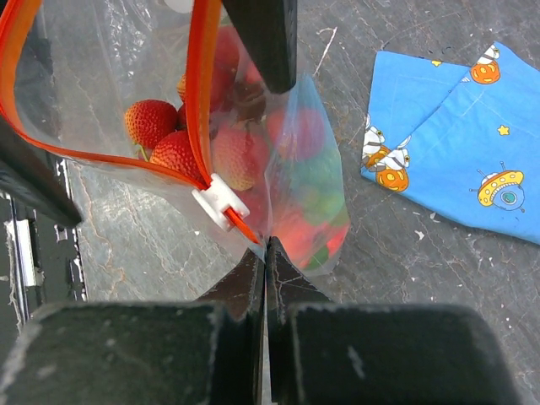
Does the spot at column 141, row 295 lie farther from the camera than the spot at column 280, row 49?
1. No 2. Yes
2
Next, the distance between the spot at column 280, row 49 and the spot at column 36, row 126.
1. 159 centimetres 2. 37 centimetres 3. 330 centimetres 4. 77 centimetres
2
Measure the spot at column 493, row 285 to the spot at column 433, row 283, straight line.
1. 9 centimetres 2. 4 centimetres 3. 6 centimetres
3
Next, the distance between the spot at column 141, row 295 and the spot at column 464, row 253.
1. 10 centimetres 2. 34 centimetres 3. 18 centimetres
2
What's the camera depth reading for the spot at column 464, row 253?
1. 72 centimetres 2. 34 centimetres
2
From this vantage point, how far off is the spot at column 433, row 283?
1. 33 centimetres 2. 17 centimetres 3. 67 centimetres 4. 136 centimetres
1
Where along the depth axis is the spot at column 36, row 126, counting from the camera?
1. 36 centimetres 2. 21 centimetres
1
